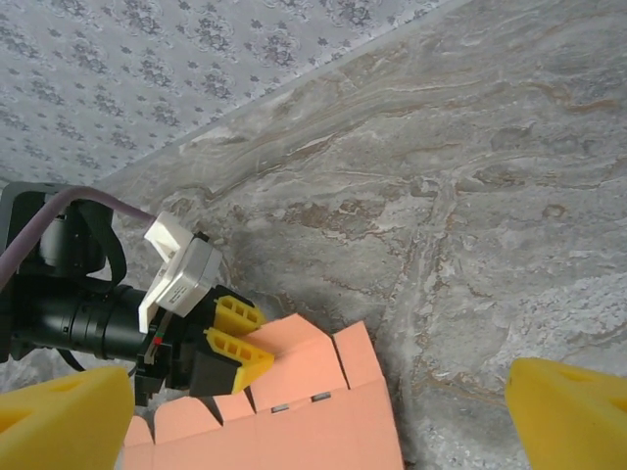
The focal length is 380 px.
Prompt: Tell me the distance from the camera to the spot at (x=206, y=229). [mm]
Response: 502

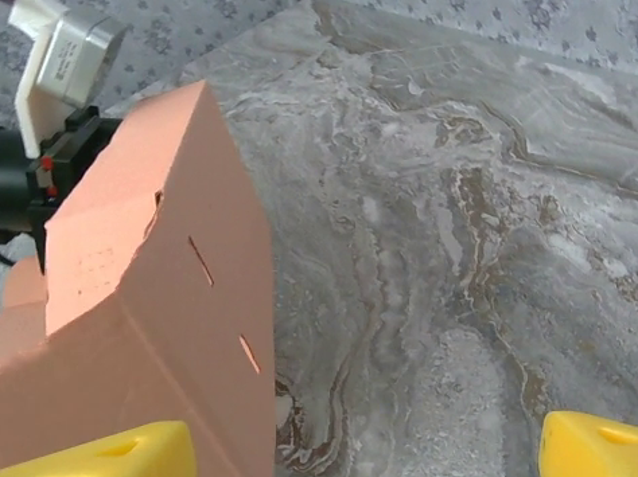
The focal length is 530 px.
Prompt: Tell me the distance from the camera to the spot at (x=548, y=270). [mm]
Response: 342

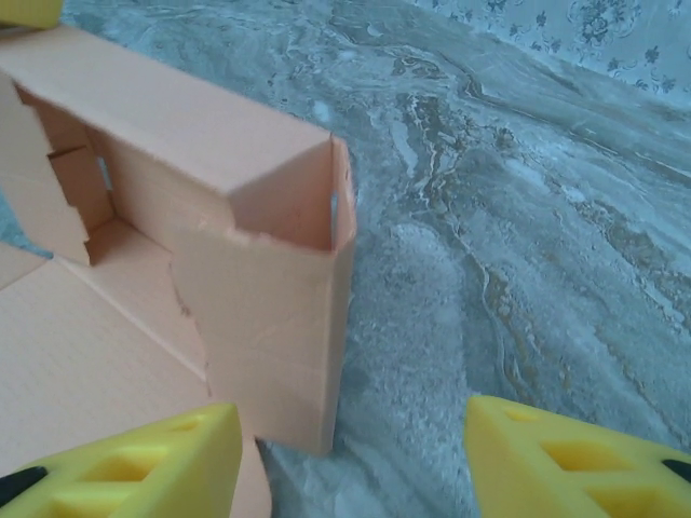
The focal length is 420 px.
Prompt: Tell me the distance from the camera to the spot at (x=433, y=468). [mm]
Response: 152

